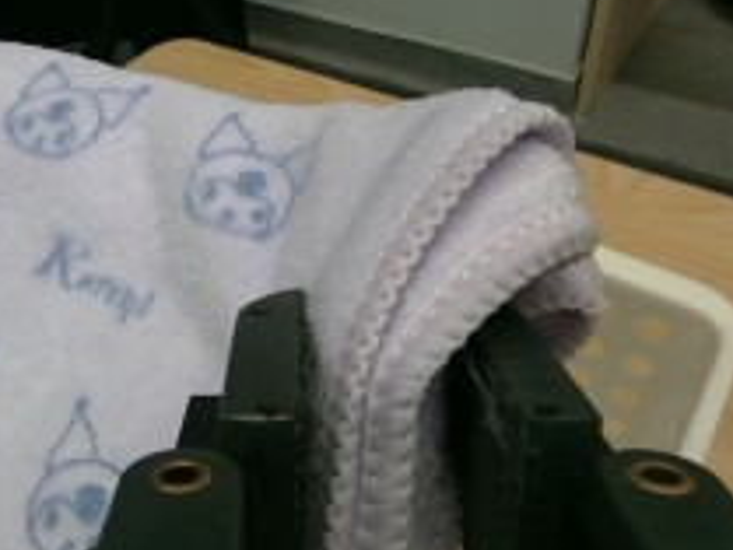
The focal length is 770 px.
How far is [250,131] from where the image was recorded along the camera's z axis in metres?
0.128

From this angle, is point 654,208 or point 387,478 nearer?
point 387,478

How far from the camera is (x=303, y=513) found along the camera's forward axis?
0.081 meters

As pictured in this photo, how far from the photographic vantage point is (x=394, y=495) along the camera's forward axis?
8.2 cm

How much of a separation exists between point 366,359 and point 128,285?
5.1 cm

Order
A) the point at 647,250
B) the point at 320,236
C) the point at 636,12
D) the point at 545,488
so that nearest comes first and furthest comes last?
the point at 545,488 < the point at 320,236 < the point at 647,250 < the point at 636,12

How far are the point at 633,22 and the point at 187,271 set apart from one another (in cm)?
152.3

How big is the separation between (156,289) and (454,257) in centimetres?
5.0

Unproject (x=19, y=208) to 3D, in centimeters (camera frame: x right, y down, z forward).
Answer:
(-6.3, -1.2, 13.4)

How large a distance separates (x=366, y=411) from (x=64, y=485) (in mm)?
44

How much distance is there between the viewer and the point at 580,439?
0.242ft

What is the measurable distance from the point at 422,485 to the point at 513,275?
1.05 inches

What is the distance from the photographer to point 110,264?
0.123m

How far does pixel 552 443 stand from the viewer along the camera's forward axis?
7.3 cm

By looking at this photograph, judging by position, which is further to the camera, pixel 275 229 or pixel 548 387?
pixel 275 229

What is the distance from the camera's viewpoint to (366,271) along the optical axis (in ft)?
0.296

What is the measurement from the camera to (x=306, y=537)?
0.082 m

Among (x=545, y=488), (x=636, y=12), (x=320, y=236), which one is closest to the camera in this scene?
(x=545, y=488)

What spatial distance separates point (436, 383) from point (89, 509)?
0.152 ft

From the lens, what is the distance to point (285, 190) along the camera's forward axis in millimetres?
119

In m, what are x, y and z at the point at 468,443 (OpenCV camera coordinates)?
(0.011, 0.019, 0.086)

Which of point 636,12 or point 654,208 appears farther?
point 636,12

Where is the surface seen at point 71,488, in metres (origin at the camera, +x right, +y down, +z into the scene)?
(-0.039, 0.028, 0.097)
